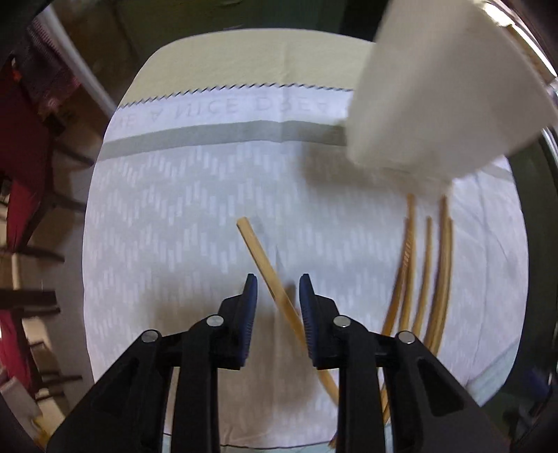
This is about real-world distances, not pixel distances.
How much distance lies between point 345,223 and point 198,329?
0.432 ft

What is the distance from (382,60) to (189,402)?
7.44 inches

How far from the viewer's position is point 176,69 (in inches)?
7.63

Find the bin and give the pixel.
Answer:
[439,87]

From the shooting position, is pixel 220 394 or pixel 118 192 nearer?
pixel 220 394

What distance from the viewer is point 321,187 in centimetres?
16.8

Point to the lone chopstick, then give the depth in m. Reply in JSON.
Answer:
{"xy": [268, 271], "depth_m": 0.151}

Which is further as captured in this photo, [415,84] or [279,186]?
[279,186]

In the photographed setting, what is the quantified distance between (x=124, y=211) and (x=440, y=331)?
0.32 metres

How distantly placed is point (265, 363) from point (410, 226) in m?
0.17

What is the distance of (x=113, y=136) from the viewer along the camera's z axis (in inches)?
6.70

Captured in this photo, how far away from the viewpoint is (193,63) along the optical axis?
0.20m

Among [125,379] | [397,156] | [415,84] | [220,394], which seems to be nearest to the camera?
[125,379]

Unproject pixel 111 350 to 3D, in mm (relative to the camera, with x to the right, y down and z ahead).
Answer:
(-153, 112, 128)

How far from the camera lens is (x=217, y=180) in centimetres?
16.5

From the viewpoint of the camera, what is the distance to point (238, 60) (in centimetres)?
19.9

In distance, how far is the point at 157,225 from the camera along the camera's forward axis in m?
0.15

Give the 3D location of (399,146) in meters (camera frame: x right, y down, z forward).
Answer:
(0.097, -0.066, 0.142)

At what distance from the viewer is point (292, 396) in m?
0.13
